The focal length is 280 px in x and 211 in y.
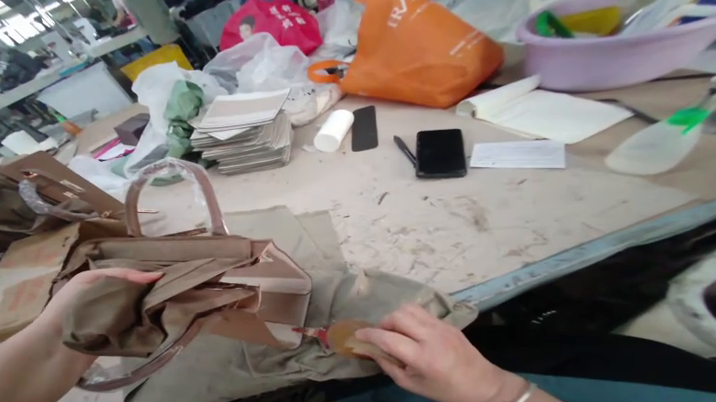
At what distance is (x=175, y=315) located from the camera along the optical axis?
16.8 centimetres

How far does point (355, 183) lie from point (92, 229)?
53.0 cm

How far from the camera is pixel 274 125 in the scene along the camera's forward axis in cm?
72.9

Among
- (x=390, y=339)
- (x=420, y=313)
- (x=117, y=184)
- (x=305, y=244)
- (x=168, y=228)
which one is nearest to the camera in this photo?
(x=390, y=339)

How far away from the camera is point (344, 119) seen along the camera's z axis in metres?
0.724

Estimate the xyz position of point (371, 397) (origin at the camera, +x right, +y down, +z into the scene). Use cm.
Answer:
(3.0, 40.6, 38.3)

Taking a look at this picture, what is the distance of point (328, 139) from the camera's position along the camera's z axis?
68.1 centimetres

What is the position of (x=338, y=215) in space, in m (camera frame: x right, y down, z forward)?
(-0.036, 0.036, 0.524)

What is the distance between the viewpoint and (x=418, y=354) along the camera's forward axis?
0.219 meters

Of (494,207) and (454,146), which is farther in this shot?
(454,146)

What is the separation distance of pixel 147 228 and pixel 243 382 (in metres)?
0.521

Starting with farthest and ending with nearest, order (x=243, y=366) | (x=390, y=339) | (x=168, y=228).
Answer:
(x=168, y=228)
(x=243, y=366)
(x=390, y=339)

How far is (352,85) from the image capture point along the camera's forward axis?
822 millimetres

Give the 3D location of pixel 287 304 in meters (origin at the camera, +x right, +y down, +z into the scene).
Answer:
(-0.096, 0.194, 0.366)

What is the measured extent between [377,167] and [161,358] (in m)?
0.547

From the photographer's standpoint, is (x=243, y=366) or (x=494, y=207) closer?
(x=243, y=366)

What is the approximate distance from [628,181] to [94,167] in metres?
1.181

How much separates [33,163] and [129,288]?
1.882 ft

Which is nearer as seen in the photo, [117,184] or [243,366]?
[243,366]

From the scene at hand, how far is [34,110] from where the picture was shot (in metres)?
3.610

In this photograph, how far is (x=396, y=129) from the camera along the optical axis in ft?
2.318

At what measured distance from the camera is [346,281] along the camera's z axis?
0.395 meters

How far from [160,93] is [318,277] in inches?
24.78
